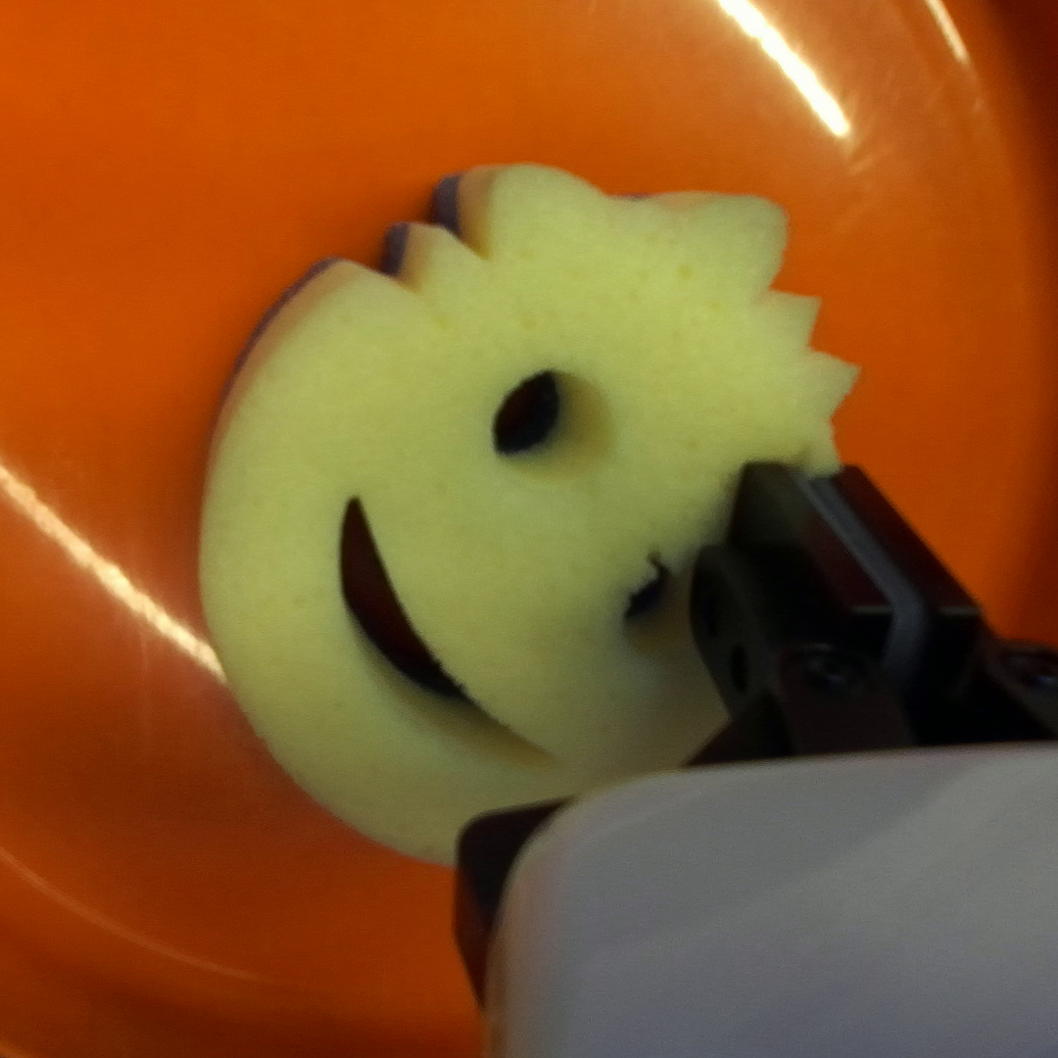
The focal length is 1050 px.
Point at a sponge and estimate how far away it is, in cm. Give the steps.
Location: (516, 567)
Edges: (354, 826), (635, 197)
Span in the image = √((635 − 354)² + (826 − 197)²) = 689 px
True span ≈ 10.3 cm
Depth = focal length × true span ÷ span in the image = 1050 × 10.3 ÷ 689 = 15.7 cm
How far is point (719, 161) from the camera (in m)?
0.174
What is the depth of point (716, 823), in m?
0.075
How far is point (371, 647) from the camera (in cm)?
16.8
